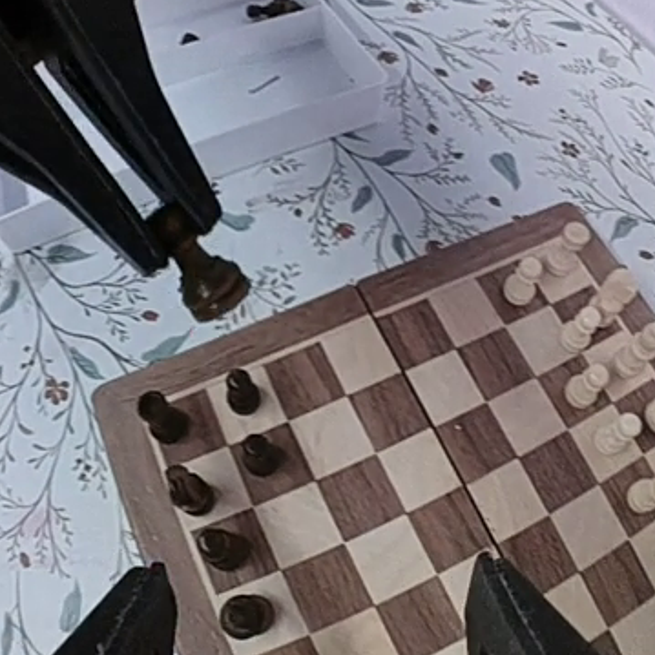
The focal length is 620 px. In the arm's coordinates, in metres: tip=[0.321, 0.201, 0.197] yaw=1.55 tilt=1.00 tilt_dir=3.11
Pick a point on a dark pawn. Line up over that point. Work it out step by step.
Dark pawn: at (247, 615)
Where the gripper would land: (316, 611)
Error right in the image ≈ -0.028 m
Error up in the image ≈ -0.003 m
Image right, in the arm's axes = (cos(yaw), sin(yaw)) = (cos(1.55), sin(1.55)) = (0.021, 1.000)
Image up, in the arm's axes = (-sin(yaw), cos(yaw)) = (-1.000, 0.021)
Move = error right × image right + error up × image up = -0.028 × (0.021, 1.000) + (-0.003) × (-1.000, 0.021) = (0.002, -0.028) m
New position = tip + move = (0.321, 0.201) + (0.002, -0.028) = (0.323, 0.173) m
Length of the move = √(0.002² + (-0.028)²) = 0.028 m
Lined up before moving (within 0.02 m)? 0.028 ≥ 0.02, so no
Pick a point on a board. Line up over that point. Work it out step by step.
Board: at (422, 424)
Where the gripper would land: (316, 611)
Error right in the image ≈ 0.050 m
Error up in the image ≈ 0.082 m
Image right, in the arm's axes = (cos(yaw), sin(yaw)) = (cos(1.55), sin(1.55)) = (0.021, 1.000)
Image up, in the arm's axes = (-sin(yaw), cos(yaw)) = (-1.000, 0.021)
Move = error right × image right + error up × image up = 0.050 × (0.021, 1.000) + 0.082 × (-1.000, 0.021) = (-0.081, 0.052) m
New position = tip + move = (0.321, 0.201) + (-0.081, 0.052) = (0.240, 0.253) m
Length of the move = √((-0.081)² + 0.052²) = 0.096 m
Lined up before moving (within 0.02 m)? 0.096 ≥ 0.02, so no
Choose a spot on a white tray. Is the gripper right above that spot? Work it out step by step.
White tray: at (263, 88)
Where the gripper would land: (316, 611)
Error right in the image ≈ -0.028 m
Error up in the image ≈ 0.332 m
Image right, in the arm's axes = (cos(yaw), sin(yaw)) = (cos(1.55), sin(1.55)) = (0.021, 1.000)
Image up, in the arm's axes = (-sin(yaw), cos(yaw)) = (-1.000, 0.021)
Move = error right × image right + error up × image up = -0.028 × (0.021, 1.000) + 0.332 × (-1.000, 0.021) = (-0.333, -0.021) m
New position = tip + move = (0.321, 0.201) + (-0.333, -0.021) = (-0.012, 0.180) m
Length of the move = √((-0.333)² + (-0.021)²) = 0.334 m
Lined up (within 0.02 m)? 0.334 ≥ 0.02, so no
